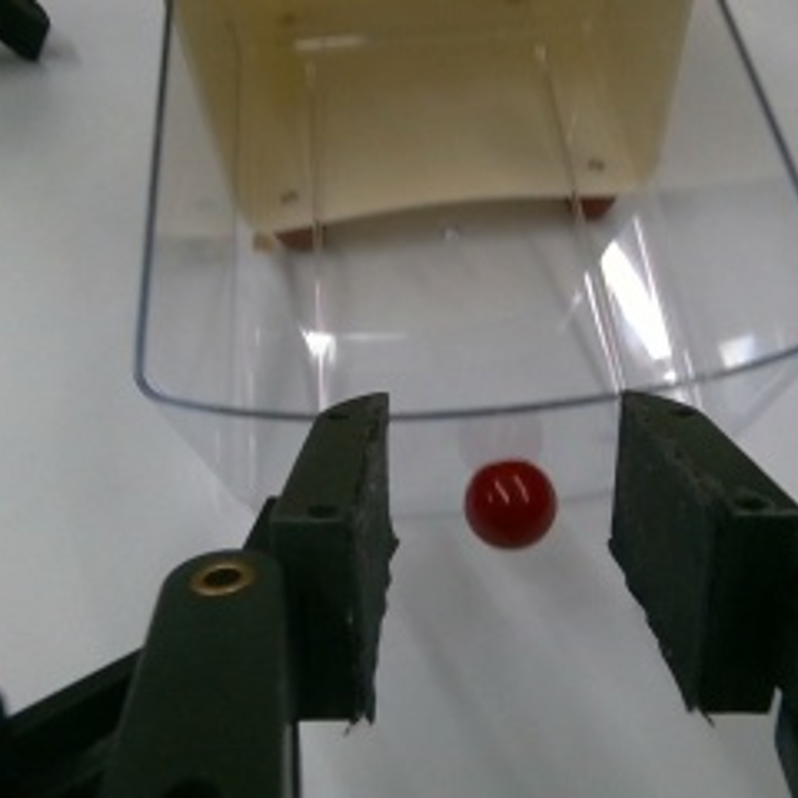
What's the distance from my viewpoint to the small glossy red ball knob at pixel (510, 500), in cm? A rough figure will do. 13 centimeters
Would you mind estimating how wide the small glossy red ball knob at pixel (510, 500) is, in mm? 17 millimeters
